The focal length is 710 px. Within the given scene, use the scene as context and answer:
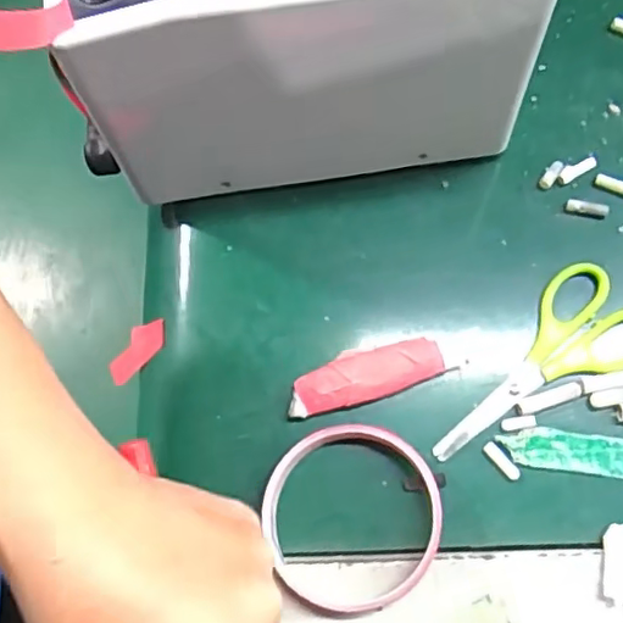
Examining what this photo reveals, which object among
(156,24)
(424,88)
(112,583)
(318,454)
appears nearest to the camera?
(112,583)

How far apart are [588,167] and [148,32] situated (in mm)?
252

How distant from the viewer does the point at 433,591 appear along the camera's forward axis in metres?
0.333

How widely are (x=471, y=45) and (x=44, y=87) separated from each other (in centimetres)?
139.0

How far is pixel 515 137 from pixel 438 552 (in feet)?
0.759

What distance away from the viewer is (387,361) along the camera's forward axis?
366 mm

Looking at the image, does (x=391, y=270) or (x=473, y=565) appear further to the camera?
(x=391, y=270)

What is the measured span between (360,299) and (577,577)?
17.3 centimetres

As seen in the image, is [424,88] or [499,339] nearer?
[424,88]

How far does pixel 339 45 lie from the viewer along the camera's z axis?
29.4 cm

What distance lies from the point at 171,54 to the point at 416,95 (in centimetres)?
11.6

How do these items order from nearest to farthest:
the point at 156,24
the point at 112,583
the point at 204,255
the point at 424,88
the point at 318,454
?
the point at 112,583 → the point at 156,24 → the point at 424,88 → the point at 318,454 → the point at 204,255

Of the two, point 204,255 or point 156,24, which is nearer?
point 156,24

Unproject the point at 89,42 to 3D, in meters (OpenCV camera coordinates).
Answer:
(-0.086, -0.105, 0.277)

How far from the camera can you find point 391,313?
0.381 meters

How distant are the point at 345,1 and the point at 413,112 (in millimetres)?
88

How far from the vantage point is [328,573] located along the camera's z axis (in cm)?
34.0

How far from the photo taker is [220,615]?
0.683ft

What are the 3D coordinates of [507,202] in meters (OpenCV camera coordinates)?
(0.111, -0.061, 0.397)

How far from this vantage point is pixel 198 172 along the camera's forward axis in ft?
1.228

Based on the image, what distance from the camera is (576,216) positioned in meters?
0.389

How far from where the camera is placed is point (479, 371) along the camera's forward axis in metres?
0.366

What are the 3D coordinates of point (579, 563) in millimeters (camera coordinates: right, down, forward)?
(127, 120, 334)
